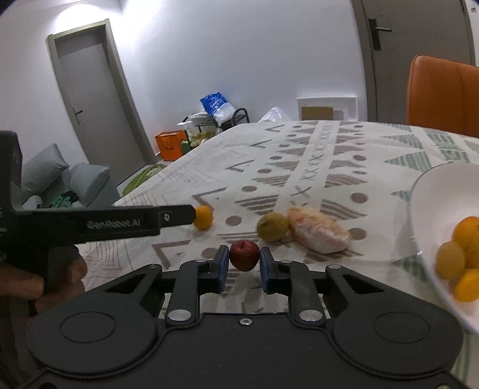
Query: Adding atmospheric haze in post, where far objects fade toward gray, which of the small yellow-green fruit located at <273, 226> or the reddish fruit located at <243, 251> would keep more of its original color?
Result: the reddish fruit
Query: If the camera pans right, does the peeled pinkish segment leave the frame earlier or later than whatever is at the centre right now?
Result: later
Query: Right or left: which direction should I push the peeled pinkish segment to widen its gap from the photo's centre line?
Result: right
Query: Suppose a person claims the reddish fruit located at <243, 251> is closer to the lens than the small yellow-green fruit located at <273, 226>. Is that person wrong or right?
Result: right
